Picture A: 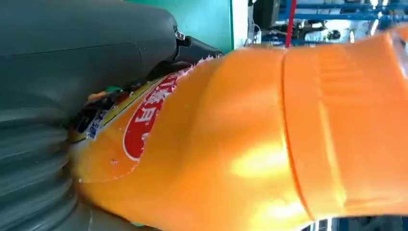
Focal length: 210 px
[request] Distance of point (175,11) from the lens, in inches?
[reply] 18.9 inches.
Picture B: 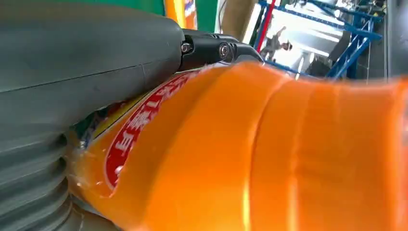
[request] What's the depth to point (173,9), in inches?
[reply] 18.5 inches.
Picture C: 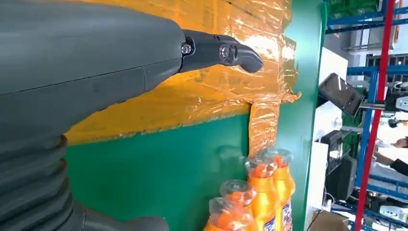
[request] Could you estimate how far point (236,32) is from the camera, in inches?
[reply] 13.8 inches.
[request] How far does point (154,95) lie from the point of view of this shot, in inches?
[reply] 10.3 inches.
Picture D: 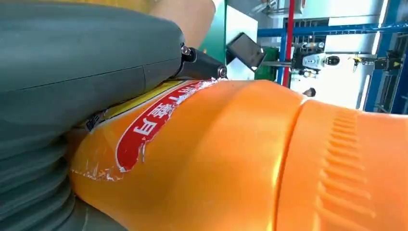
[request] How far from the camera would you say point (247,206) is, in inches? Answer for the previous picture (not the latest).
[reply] 13.7 inches.
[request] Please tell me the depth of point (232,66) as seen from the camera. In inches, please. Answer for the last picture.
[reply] 35.9 inches.
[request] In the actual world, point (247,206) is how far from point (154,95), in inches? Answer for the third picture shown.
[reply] 9.4 inches.
